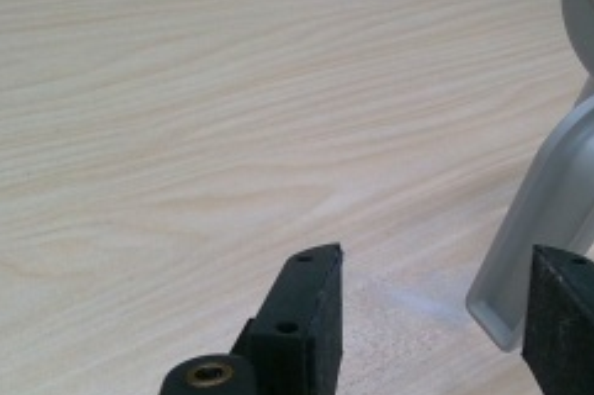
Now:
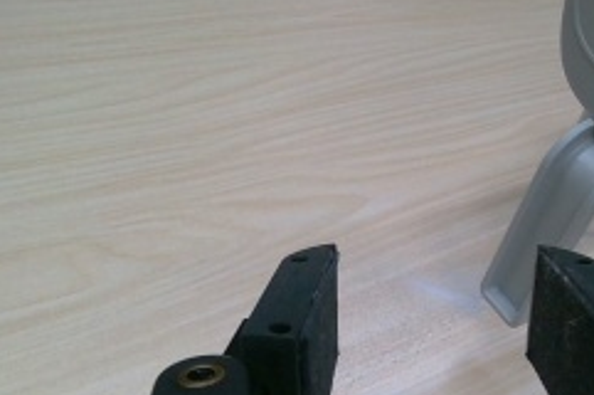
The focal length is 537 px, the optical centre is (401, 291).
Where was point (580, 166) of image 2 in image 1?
[590, 154]
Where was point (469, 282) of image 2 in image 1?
[453, 288]
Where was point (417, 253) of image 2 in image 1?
[391, 254]
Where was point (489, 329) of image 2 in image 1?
[476, 347]
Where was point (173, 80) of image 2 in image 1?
[102, 54]
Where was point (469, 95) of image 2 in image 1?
[449, 61]
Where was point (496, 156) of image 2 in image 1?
[481, 133]
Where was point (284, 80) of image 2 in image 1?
[235, 50]
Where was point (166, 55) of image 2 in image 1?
[94, 25]
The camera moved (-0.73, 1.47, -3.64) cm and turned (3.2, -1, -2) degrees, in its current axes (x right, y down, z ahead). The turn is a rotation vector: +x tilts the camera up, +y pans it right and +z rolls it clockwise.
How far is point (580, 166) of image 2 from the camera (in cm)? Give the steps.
Same point in image 1: (590, 154)
Lens distortion: small
Corrected for the turn = (590, 154) rotated by (-3.2, 1, 2) degrees = (602, 192)
Disparity in y = 192 − 166 = 26 px
Pixels from centre = 192 − 291 = -99 px
Depth = (focal length × move down − pixels from centre × move ahead) / disparity = (537 × 1.47 − (-99) × (-3.64)) / 26 = (789.39 − 360.36) / 26 = 429.03 / 26 = 16.5 cm
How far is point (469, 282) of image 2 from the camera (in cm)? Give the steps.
Same point in image 1: (453, 288)
Lens distortion: small
Corrected for the turn = (453, 288) rotated by (-3.2, 1, 2) degrees = (462, 320)
Disparity in y = 320 − 282 = 38 px
Pixels from centre = 320 − 291 = 29 px
Depth = (focal length × move down − pixels from centre × move ahead) / disparity = (537 × 1.47 − 29 × (-3.64)) / 38 = (789.39 − (-105.56)) / 38 = 894.95 / 38 = 23.6 cm
